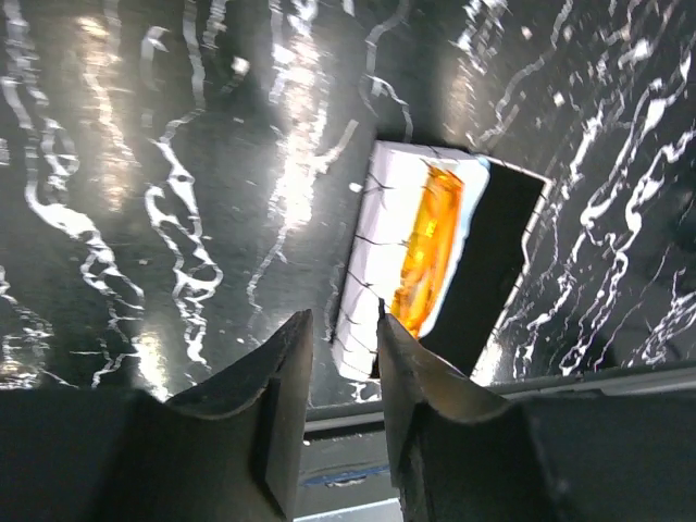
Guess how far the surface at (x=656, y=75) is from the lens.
0.266 m
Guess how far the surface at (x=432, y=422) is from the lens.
0.060 m
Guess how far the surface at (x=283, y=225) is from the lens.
0.255 m
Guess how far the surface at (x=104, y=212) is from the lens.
0.224 m
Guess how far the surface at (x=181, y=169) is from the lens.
0.222 m
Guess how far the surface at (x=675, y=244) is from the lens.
0.360 m
